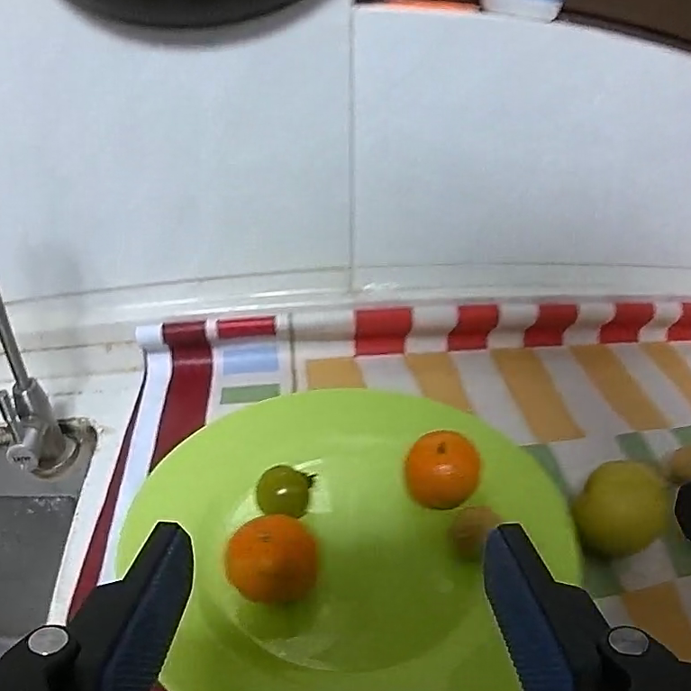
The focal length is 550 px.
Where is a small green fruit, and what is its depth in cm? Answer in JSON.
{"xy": [284, 488], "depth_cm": 27.1}
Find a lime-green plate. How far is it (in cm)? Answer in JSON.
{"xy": [390, 689], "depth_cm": 20.1}
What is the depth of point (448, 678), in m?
0.202
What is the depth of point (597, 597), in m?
0.240
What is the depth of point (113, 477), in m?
0.316
